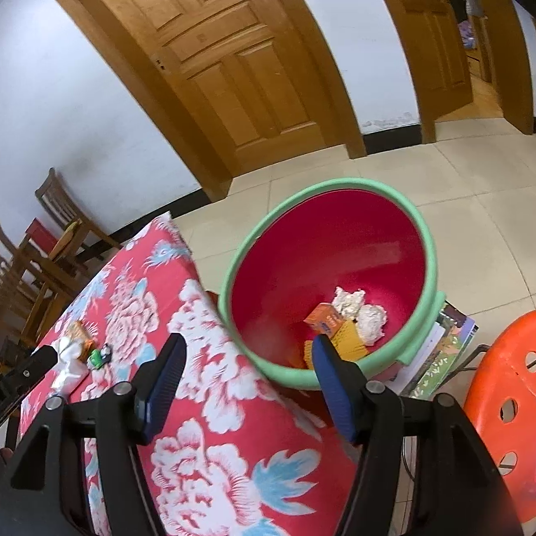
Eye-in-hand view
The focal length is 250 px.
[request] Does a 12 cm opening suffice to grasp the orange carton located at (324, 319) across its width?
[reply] yep
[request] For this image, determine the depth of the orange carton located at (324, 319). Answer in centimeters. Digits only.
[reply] 42.1
